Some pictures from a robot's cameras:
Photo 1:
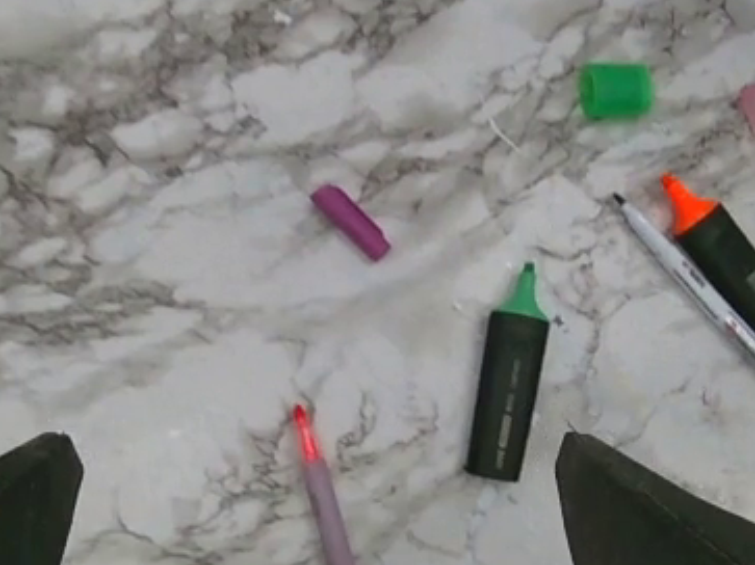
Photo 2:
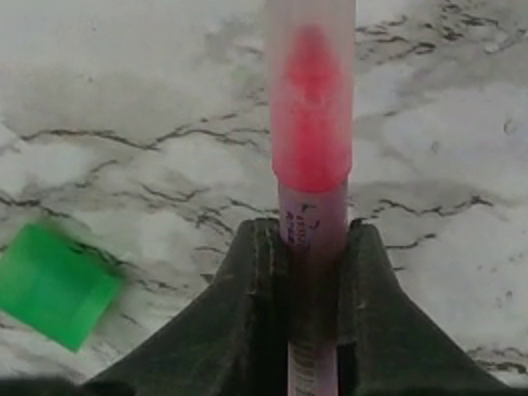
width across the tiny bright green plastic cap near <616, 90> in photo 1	3.4 centimeters
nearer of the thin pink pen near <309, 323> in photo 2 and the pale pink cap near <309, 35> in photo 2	The pale pink cap
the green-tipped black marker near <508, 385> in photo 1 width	2.6 centimeters
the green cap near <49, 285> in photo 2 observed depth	21.0 centimeters
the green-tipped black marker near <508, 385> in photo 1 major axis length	9.9 centimeters
